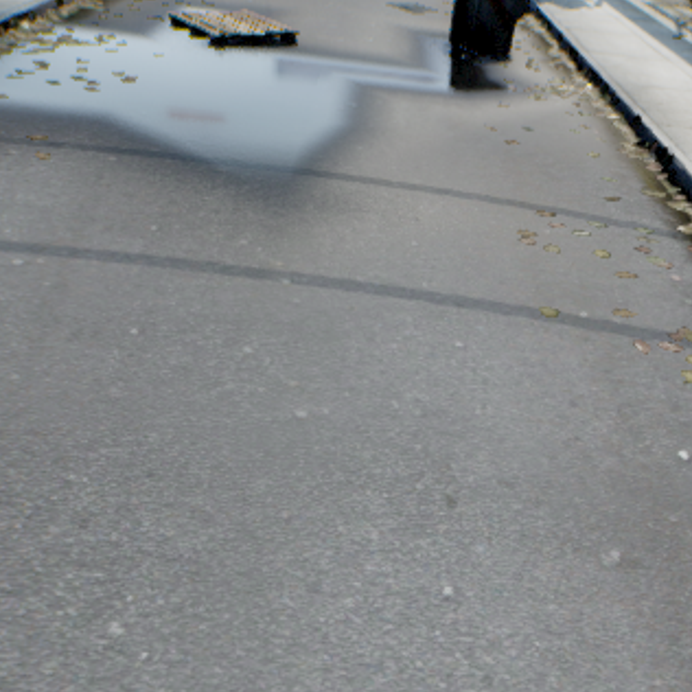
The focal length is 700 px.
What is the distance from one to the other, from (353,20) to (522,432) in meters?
10.9

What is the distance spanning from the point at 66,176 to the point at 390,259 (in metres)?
2.78

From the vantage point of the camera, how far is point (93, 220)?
5.45 metres

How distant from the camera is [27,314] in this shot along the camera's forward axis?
170 inches

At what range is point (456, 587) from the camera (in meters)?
2.73

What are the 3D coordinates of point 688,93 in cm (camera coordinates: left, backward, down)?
(-462, -969, -330)

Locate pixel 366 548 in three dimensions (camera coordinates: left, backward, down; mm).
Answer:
(-93, -2893, 875)

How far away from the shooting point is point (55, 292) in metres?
4.54

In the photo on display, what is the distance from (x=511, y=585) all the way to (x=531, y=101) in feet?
26.1

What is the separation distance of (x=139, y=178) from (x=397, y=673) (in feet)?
16.1

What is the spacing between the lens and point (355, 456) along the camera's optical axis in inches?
134

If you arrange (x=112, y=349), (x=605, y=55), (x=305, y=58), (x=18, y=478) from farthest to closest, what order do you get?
(x=605, y=55) → (x=305, y=58) → (x=112, y=349) → (x=18, y=478)

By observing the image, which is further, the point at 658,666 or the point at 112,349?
the point at 112,349

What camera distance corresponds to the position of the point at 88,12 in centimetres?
1139

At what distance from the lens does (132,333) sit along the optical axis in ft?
13.8

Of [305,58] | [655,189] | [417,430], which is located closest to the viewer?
[417,430]

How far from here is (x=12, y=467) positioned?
10.5ft

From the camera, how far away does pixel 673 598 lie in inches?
107

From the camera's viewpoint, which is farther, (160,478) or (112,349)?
(112,349)

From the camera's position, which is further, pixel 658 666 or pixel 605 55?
pixel 605 55

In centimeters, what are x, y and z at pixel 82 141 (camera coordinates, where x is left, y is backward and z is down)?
(232, -682, -174)

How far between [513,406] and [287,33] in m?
8.38

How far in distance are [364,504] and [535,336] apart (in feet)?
6.35
